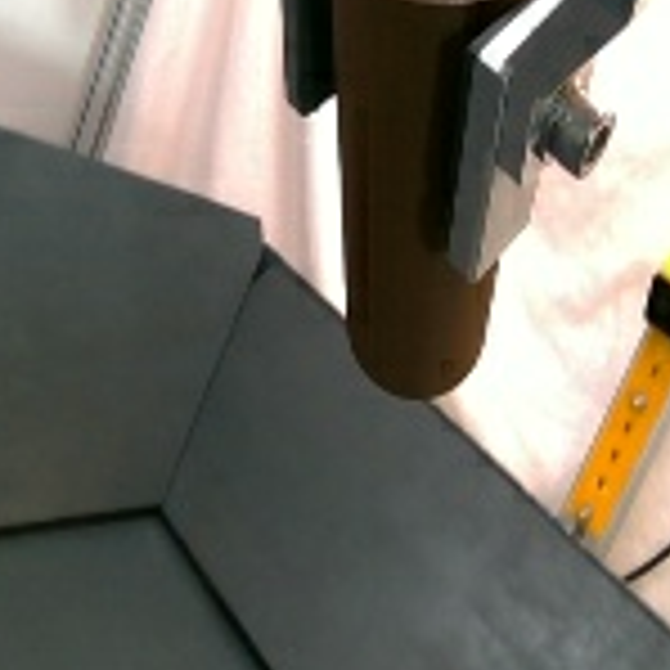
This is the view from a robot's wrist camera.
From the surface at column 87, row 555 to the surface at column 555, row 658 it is 32.2 cm.
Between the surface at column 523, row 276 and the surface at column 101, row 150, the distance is 63.0 cm.
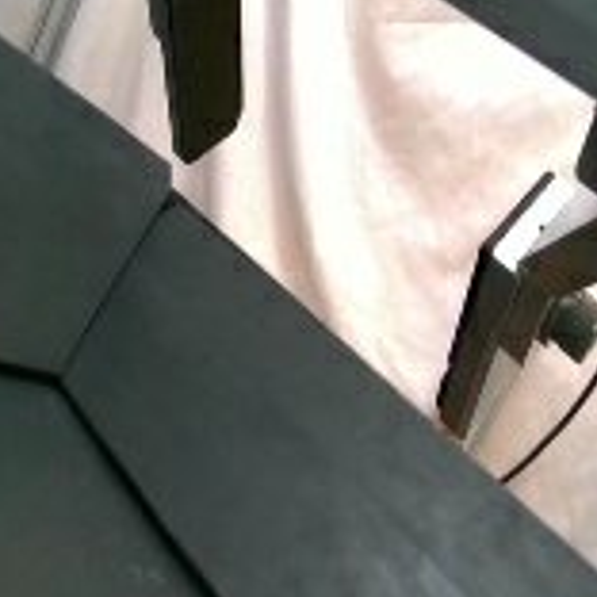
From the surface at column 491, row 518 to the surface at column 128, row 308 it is 33.7 cm.
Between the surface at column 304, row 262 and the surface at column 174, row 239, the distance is 15.6 cm.
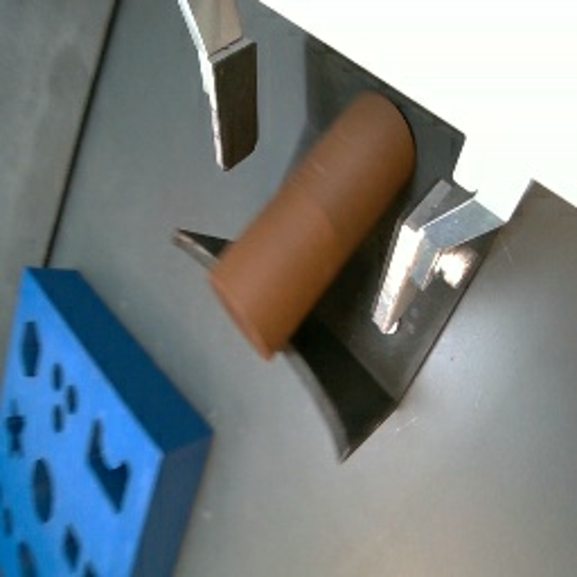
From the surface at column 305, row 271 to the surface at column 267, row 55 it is 16.0 cm.
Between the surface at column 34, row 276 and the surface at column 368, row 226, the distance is 32.7 cm.
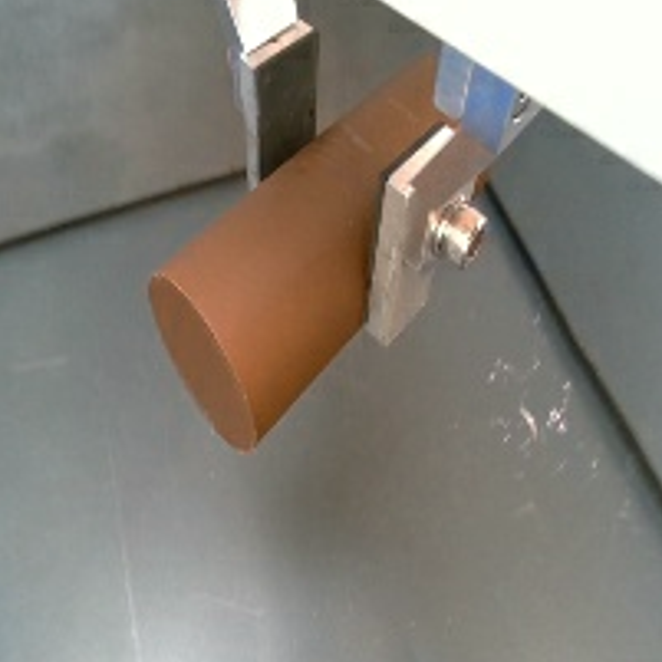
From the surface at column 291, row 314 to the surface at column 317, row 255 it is 1.4 cm.
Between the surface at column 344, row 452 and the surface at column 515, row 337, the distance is 11.3 cm.
